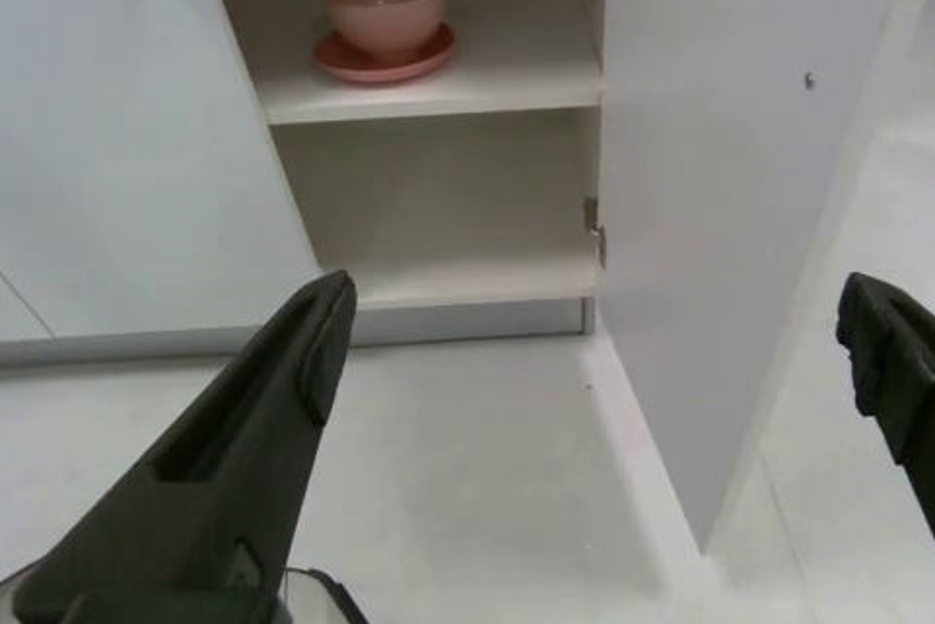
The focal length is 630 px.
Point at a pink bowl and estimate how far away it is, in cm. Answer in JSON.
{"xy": [380, 12], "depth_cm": 67.3}
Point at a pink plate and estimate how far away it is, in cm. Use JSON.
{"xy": [346, 63], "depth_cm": 70.7}
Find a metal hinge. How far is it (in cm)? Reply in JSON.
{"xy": [595, 230], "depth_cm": 79.1}
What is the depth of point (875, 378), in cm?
10.9
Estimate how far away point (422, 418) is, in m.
0.851
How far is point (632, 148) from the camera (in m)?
0.608
